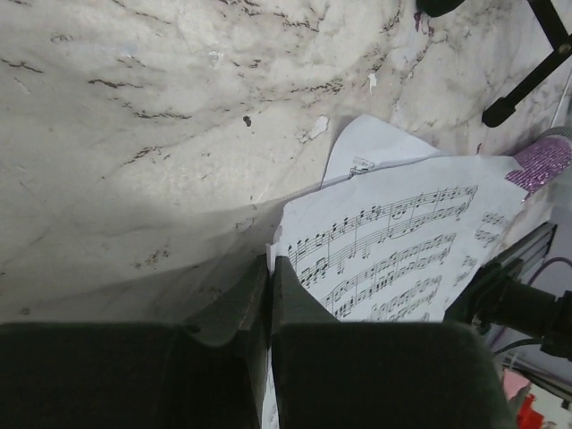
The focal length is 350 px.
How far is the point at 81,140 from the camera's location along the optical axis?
9.2 centimetres

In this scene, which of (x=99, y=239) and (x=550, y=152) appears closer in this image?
(x=99, y=239)

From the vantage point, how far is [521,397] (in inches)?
45.55

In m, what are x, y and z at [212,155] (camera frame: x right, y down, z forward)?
(-0.026, -0.022, 0.121)

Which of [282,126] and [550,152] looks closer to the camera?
[282,126]

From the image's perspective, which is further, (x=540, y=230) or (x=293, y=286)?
(x=540, y=230)

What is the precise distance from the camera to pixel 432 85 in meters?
0.210

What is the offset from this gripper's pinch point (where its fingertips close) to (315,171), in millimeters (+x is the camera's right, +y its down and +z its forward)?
(19, -40, 10)

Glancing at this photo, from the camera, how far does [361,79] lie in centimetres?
16.4

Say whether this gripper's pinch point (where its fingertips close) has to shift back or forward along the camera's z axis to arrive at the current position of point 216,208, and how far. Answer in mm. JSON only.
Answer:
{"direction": "back", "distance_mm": 21}

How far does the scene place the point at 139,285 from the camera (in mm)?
116

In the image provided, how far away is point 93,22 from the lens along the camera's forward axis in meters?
0.087

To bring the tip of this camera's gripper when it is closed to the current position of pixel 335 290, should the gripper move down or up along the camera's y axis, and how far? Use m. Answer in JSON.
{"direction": "down", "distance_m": 0.021}

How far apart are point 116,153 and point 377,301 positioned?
192 millimetres

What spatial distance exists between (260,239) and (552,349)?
1.474 ft

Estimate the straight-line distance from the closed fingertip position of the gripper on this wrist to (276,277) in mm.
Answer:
32

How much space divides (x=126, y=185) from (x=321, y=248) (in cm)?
10.1

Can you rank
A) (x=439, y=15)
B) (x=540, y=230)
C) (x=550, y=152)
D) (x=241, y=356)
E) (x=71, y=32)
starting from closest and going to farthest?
(x=241, y=356) < (x=71, y=32) < (x=439, y=15) < (x=550, y=152) < (x=540, y=230)

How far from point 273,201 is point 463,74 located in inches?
6.97

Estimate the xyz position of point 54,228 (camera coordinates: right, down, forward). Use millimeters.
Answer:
(-63, 3, 94)

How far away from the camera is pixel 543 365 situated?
2.272ft

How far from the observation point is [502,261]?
0.478 meters

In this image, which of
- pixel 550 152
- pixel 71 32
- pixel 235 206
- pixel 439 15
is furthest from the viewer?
pixel 550 152

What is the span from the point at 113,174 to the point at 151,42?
39mm

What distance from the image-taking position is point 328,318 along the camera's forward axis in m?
0.082

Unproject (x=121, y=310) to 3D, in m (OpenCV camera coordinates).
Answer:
(-0.055, 0.030, 0.114)

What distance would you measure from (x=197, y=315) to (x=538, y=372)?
0.862m
